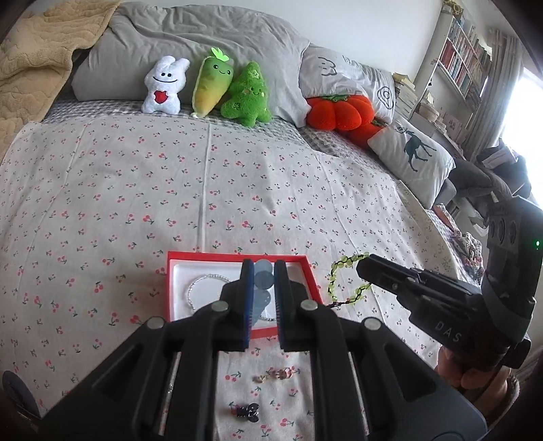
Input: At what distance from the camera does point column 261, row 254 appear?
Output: 31.6 centimeters
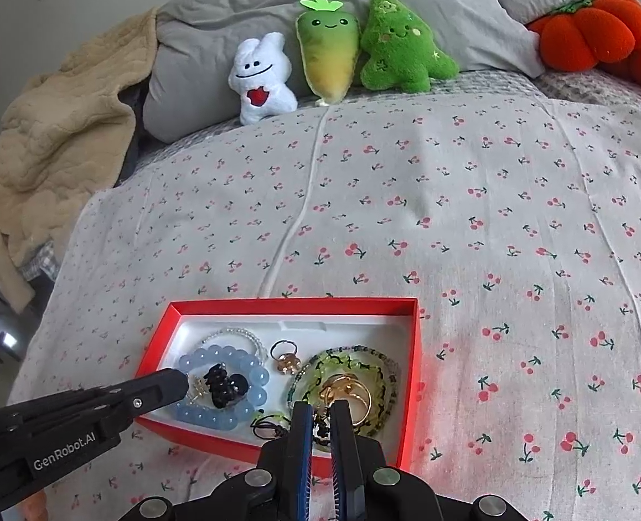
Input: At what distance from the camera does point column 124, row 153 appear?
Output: 72.4 centimeters
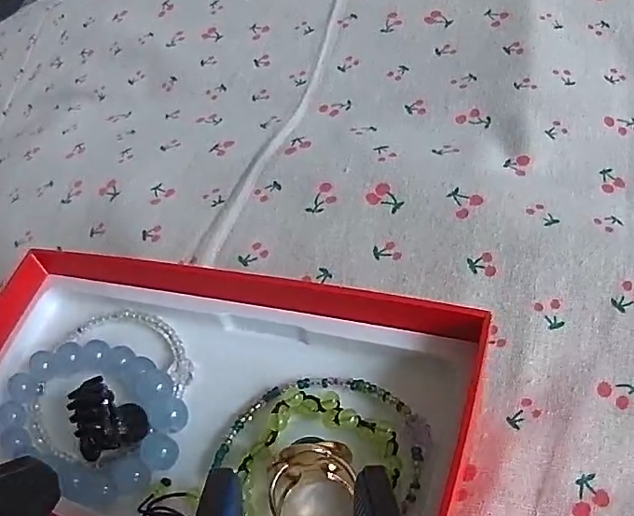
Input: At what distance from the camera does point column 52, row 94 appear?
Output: 42.2 centimeters
